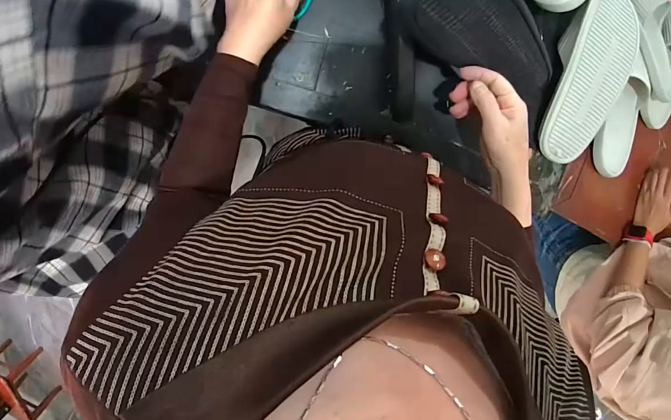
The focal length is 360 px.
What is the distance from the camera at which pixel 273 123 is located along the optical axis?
130.0cm

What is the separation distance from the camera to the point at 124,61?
0.677ft

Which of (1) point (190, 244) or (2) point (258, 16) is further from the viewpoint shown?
(2) point (258, 16)

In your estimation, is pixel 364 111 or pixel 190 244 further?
pixel 364 111

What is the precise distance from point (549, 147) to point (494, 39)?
208 millimetres

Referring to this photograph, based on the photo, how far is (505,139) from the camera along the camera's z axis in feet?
1.140

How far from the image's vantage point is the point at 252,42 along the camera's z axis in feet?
1.118

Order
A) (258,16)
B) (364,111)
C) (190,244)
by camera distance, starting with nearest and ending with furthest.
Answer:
(190,244) → (258,16) → (364,111)

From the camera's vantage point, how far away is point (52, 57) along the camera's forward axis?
128 mm

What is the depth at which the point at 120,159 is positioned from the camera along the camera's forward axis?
1.193ft

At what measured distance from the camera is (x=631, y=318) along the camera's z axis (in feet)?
1.298

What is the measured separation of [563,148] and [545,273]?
1.374 ft

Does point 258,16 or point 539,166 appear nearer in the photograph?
point 258,16

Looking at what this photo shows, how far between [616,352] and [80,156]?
76.7 cm

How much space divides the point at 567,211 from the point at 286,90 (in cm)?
48.8

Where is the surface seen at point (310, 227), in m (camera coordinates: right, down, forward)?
(-0.015, 0.010, 0.211)

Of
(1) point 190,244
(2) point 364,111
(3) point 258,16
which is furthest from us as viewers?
(2) point 364,111

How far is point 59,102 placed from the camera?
0.489ft

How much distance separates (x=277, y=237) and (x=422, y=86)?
35.6 cm

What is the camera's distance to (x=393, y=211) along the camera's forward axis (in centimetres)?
23.4

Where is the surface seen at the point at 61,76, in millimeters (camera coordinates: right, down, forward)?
(-142, -74, 141)

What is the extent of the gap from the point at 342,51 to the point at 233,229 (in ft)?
1.107

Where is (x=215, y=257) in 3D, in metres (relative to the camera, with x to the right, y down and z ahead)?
(-0.065, 0.026, 0.187)
